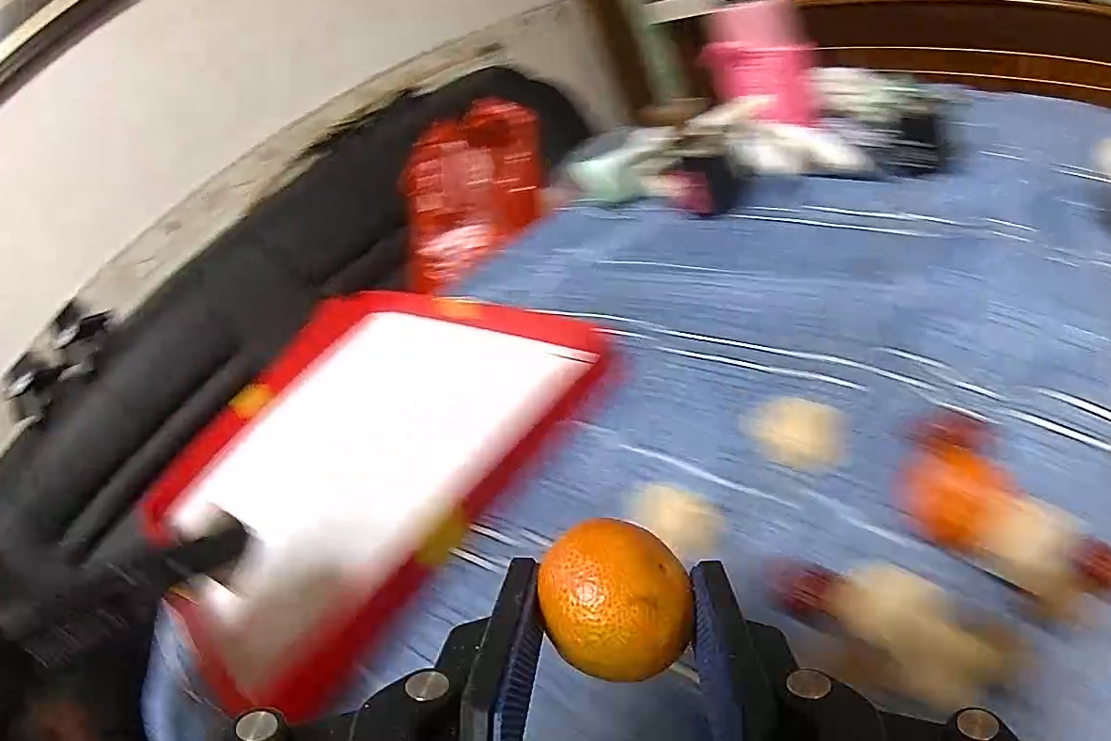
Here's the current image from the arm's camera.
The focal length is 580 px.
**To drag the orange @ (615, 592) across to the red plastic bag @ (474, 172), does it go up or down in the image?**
up

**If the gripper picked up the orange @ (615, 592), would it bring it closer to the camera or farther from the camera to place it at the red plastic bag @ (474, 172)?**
farther

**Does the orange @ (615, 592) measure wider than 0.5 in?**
Yes.

